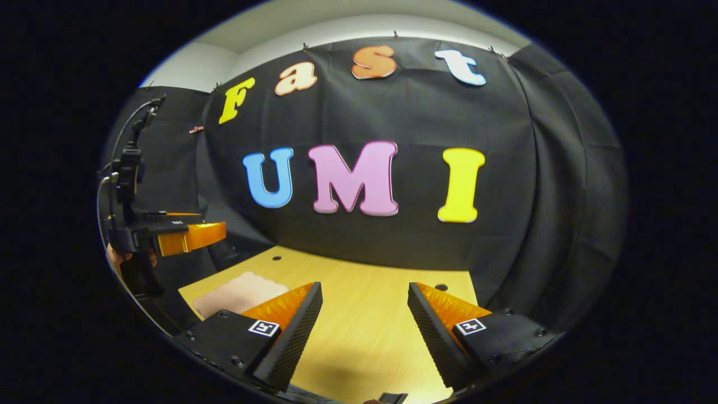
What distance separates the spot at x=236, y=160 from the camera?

78.9 centimetres

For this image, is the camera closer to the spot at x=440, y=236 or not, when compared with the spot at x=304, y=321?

no

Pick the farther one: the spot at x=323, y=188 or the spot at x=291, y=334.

the spot at x=323, y=188

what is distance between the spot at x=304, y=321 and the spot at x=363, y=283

66.7 centimetres

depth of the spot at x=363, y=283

69.1 centimetres

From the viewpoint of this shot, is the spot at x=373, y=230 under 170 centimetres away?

yes

